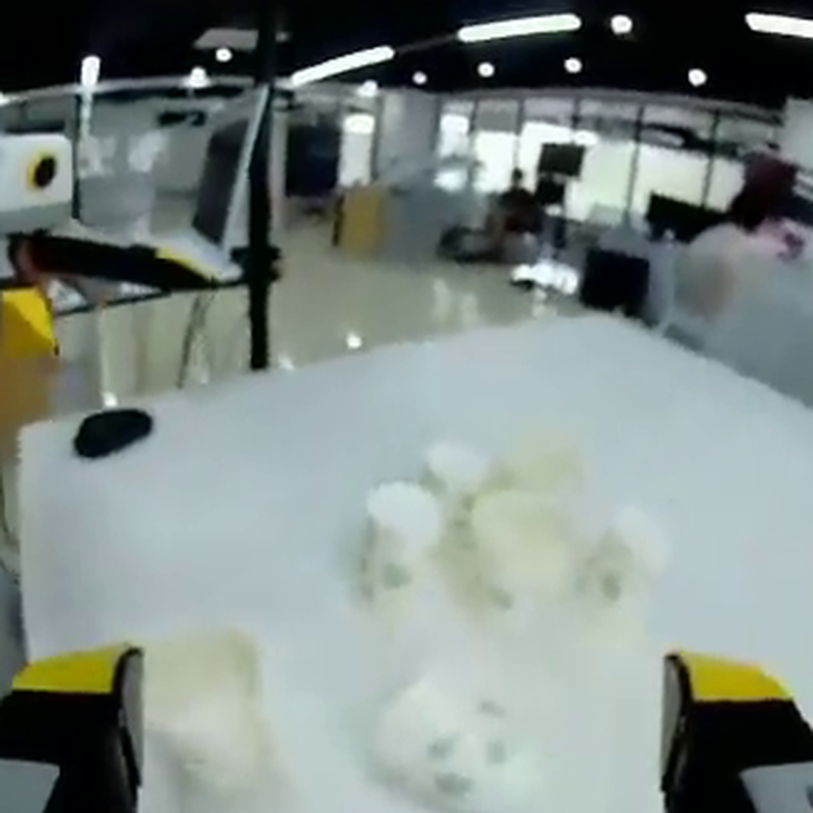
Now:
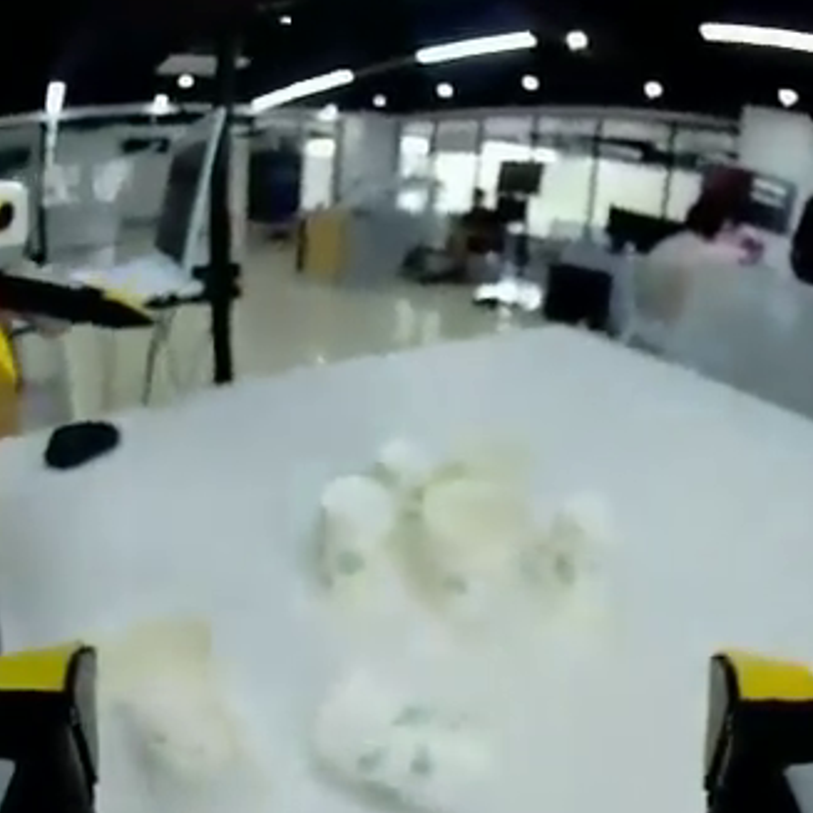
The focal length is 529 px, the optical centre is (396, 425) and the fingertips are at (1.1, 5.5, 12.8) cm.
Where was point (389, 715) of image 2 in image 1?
[432, 733]
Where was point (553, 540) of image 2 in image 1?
[600, 557]
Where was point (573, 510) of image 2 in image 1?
[621, 528]
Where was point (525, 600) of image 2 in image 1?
[570, 615]
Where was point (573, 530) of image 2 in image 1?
[621, 549]
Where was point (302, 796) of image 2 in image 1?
out of view
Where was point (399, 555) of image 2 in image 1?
[445, 567]
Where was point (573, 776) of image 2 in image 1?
[609, 797]
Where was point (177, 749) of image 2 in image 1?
[214, 768]
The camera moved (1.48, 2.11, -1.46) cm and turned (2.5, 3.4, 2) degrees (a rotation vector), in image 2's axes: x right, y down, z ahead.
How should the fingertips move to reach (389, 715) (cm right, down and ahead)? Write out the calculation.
Match in image 1: (432, 733)
Lens distortion: too large to triangulate
Depth by eye ≈ 28.7 cm
Right of the camera ≈ -0.4 cm
Down from the camera ≈ 17.6 cm
Offset = (right, down, depth) - fingertips = (-0.4, 17.6, 28.7) - (1.1, 5.5, 12.8) = (-1.5, 12.1, 15.9) cm
Between the fingers? no
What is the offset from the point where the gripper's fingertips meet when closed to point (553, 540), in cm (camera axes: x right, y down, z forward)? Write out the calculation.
Match in image 1: (600, 557)
Lens distortion: too large to triangulate
Depth by eye ≈ 35.5 cm
Right of the camera ≈ 11.0 cm
Down from the camera ≈ 8.1 cm
Offset = (right, down, depth) - fingertips = (11.0, 8.1, 35.5) - (1.1, 5.5, 12.8) = (9.9, 2.6, 22.7) cm
Between the fingers? no
